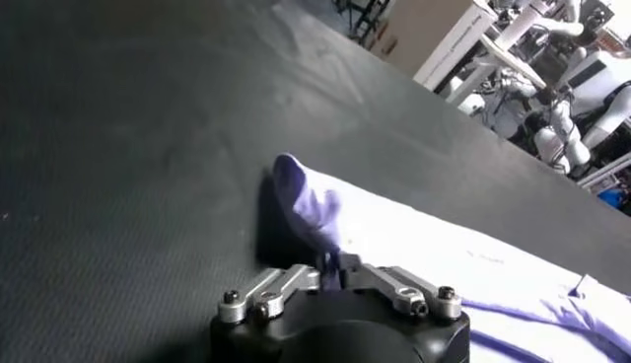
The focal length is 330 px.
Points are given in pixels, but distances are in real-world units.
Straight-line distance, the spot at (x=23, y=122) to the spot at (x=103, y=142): 4.0 cm.
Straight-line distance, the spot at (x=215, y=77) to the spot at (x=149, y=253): 18.4 cm.
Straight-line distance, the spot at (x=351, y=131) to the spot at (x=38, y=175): 27.6 cm.
